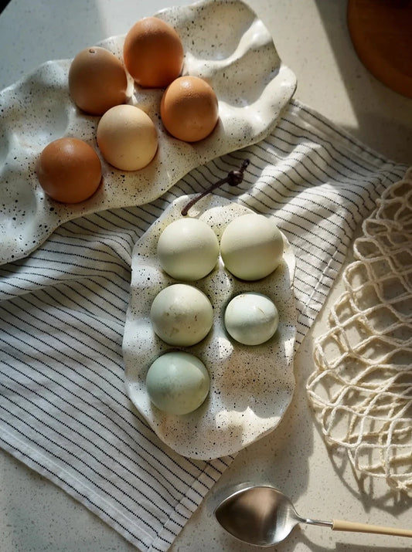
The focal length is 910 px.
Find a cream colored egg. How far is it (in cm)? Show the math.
Position in the image: (251, 246)
Edge pixels: (246, 279), (256, 213)
Size in the image = √((256 - 246)² + (279 - 213)²) = 67 px
Real size ≈ 4.7 cm
Depth = focal length × real size / size in the image = 910 × 4.7 / 67 = 63.8 cm
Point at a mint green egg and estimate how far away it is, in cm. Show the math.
Position in the image: (178, 383)
Edge pixels: (146, 384), (209, 380)
Size in the image = √((209 - 146)² + (384 - 380)²) = 63 px
Real size ≈ 4.3 cm
Depth = focal length × real size / size in the image = 910 × 4.3 / 63 = 62.1 cm
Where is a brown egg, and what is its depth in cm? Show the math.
Position in the image: (153, 52)
Edge pixels: (147, 17), (158, 87)
Size in the image = √((158 - 147)² + (87 - 17)²) = 71 px
Real size ≈ 5.2 cm
Depth = focal length × real size / size in the image = 910 × 5.2 / 71 = 66.6 cm
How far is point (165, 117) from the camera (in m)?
0.667
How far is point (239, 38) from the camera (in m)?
0.718
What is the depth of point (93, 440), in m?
0.636
